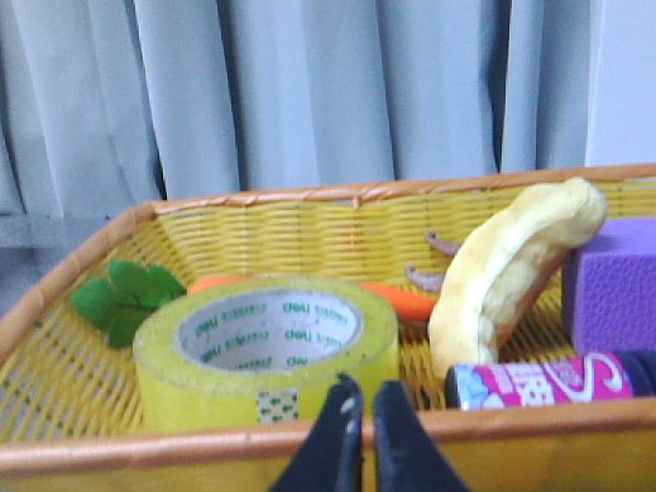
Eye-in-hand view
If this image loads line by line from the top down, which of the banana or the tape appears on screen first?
the banana
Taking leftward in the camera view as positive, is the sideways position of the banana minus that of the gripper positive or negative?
negative
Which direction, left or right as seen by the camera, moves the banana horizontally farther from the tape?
right
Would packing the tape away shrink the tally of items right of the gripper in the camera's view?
no
